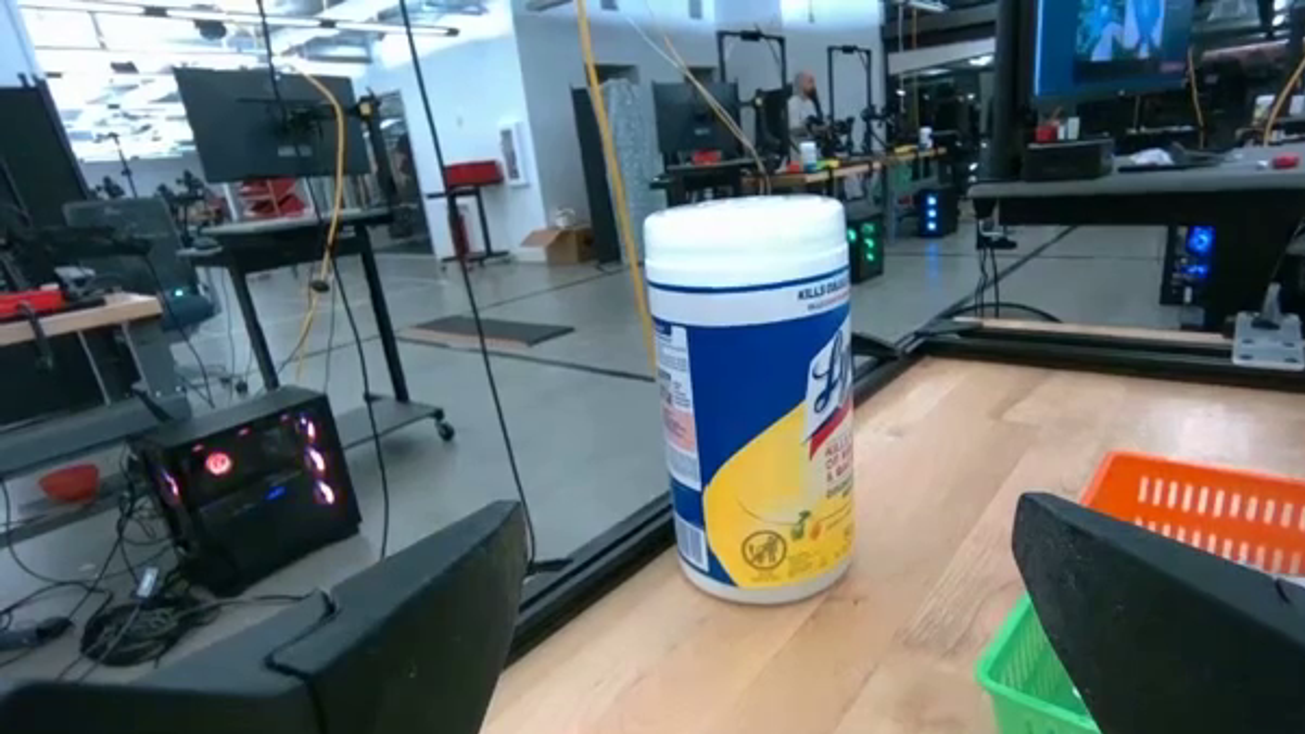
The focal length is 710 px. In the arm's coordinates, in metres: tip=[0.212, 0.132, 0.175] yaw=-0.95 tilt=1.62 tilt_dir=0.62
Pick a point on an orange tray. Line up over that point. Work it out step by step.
Orange tray: at (1295, 528)
Going straight down, the gripper lands: below the image
Error right in the image ≈ 0.281 m
Error up in the image ≈ 0.222 m
Image right, in the arm's axes = (cos(yaw), sin(yaw)) = (cos(-0.95), sin(-0.95)) = (0.582, -0.813)
Image up, in the arm's axes = (-sin(yaw), cos(yaw)) = (0.813, 0.582)
Move = error right × image right + error up × image up = 0.281 × (0.582, -0.813) + 0.222 × (0.813, 0.582) = (0.344, -0.099) m
Goal = tip + move = (0.212, 0.132) + (0.344, -0.099) = (0.556, 0.033) m
Distance to move = √(0.344² + (-0.099)²) = 0.358 m
Lined up before the move (within 0.02 m)? 0.358 ≥ 0.02, so no
